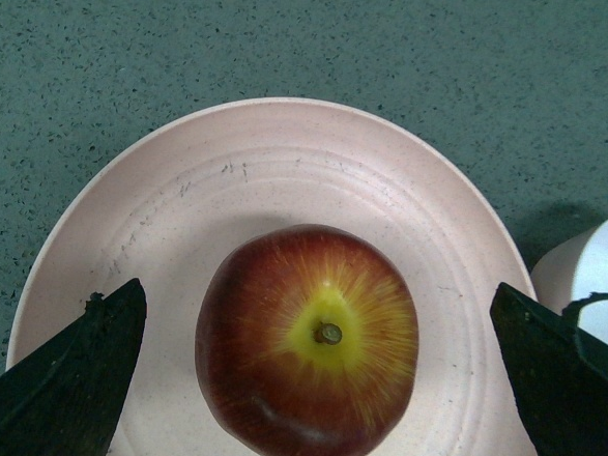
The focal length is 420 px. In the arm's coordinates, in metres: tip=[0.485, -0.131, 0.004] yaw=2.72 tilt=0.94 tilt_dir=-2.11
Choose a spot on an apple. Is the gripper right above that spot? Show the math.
Apple: pixel (308, 344)
Spot straight below the gripper: (297, 313)
Gap right in the image ≈ 0.003 m
Gap up in the image ≈ -0.009 m
Image right, in the arm's axes = (cos(yaw), sin(yaw)) = (cos(2.72), sin(2.72)) = (-0.912, 0.409)
Image up, in the arm's axes = (-sin(yaw), cos(yaw)) = (-0.409, -0.912)
Move = gap right * image right + gap up * image up = 0.003 * (-0.912, 0.409) + (-0.009) * (-0.409, -0.912) = (0.001, 0.009) m
Target = tip + move = (0.485, -0.131) + (0.001, 0.009) = (0.486, -0.122) m
Distance to move = sqrt(0.001^2 + 0.009^2) = 0.009 m
Lined up (within 0.02 m)? 0.009 < 0.02, so yes
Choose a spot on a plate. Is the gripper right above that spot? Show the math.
Plate: pixel (286, 163)
Spot straight below the gripper: (297, 313)
Gap right in the image ≈ 0.007 m (as if seen from straight overhead; perspective puts the point's pixel left of the landing spot)
Gap up in the image ≈ 0.084 m
Image right, in the arm's axes = (cos(yaw), sin(yaw)) = (cos(2.72), sin(2.72)) = (-0.912, 0.409)
Image up, in the arm's axes = (-sin(yaw), cos(yaw)) = (-0.409, -0.912)
Move = gap right * image right + gap up * image up = 0.007 * (-0.912, 0.409) + 0.084 * (-0.409, -0.912) = (-0.041, -0.074) m
Target = tip + move = (0.485, -0.131) + (-0.041, -0.074) = (0.444, -0.205) m
Distance to move = sqrt((-0.041)^2 + (-0.074)^2) = 0.085 m
Lined up (within 0.02 m)? 0.085 >= 0.02, so no
